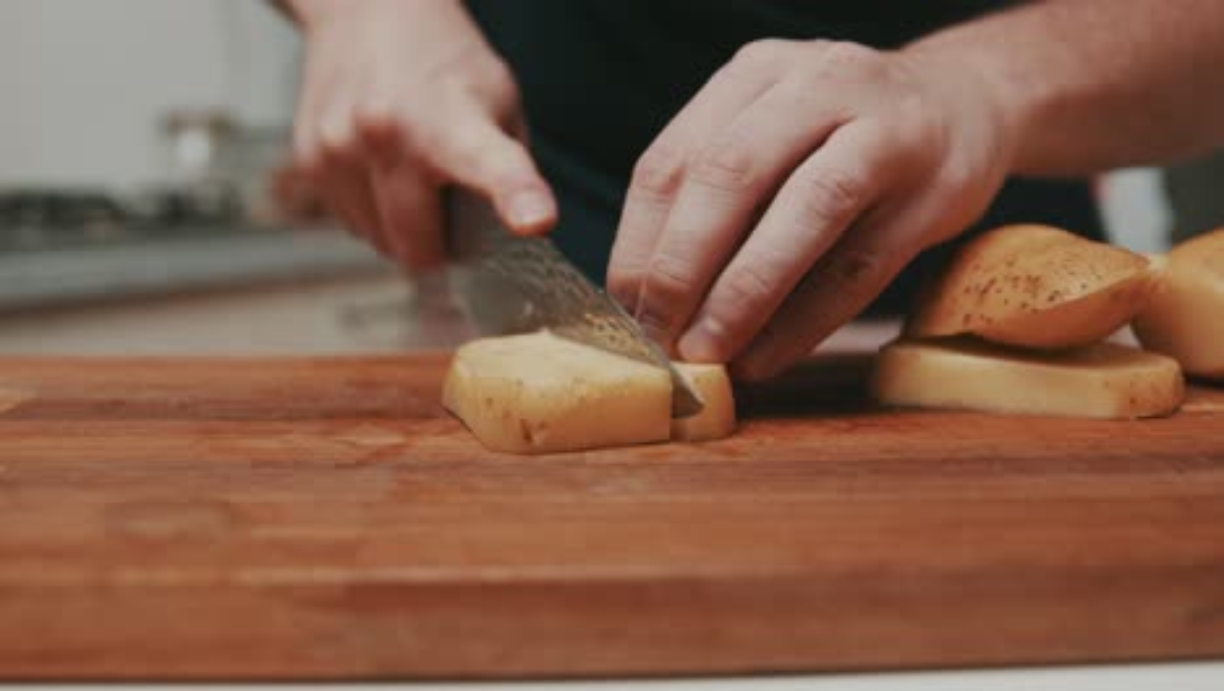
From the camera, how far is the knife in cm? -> Roughly 54.5 centimetres from the viewpoint.
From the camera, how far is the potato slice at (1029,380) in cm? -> Roughly 51.0 centimetres from the viewpoint.
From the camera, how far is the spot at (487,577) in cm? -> Roughly 37.4 centimetres from the viewpoint.
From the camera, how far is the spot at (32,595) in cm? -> Roughly 37.1 centimetres from the viewpoint.
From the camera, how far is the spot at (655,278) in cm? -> Roughly 48.9 centimetres from the viewpoint.
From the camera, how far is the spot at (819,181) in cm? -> Roughly 48.1 centimetres from the viewpoint.
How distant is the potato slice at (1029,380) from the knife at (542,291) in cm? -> It comes to 14.8 centimetres.
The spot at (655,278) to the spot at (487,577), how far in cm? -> It's about 13.9 centimetres.
